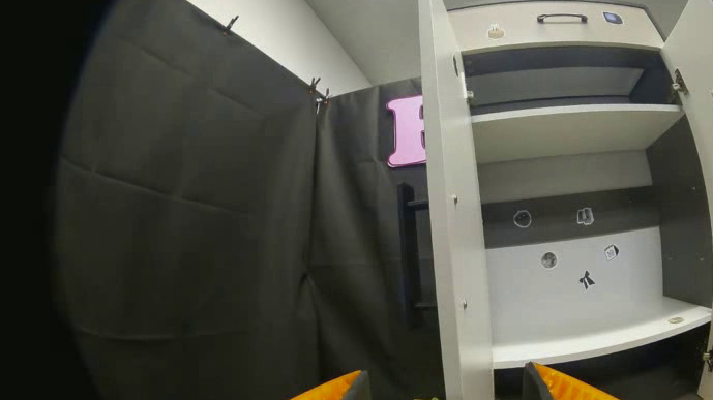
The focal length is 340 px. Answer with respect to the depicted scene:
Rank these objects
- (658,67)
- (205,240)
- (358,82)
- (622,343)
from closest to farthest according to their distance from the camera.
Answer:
1. (622,343)
2. (658,67)
3. (205,240)
4. (358,82)

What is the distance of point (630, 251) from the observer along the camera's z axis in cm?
54.9

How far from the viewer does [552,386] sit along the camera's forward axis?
0.102m

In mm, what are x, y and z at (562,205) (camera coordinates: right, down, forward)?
(461, 9, 642)

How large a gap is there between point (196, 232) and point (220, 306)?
0.267 meters

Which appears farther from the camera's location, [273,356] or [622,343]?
[273,356]

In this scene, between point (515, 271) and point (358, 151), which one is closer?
point (515, 271)

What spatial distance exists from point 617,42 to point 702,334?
2.442ft

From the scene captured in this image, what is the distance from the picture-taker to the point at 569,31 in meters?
0.498

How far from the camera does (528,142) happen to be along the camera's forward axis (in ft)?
2.015

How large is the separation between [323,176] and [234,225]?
421 millimetres

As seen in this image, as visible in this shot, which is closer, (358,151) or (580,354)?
(580,354)

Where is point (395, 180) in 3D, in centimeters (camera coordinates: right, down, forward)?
(13.5, -7.8, 114.6)

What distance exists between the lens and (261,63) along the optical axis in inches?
48.78

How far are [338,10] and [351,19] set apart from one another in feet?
0.438

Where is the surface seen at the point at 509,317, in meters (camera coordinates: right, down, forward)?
(0.325, 0.298, 0.625)

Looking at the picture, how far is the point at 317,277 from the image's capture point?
3.901 ft

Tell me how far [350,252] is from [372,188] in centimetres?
26.7

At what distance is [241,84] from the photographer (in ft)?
3.772

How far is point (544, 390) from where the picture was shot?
0.325 feet

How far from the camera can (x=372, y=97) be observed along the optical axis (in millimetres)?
1299

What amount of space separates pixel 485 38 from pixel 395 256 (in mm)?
791

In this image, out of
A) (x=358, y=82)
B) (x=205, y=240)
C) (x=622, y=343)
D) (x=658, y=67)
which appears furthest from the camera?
(x=358, y=82)
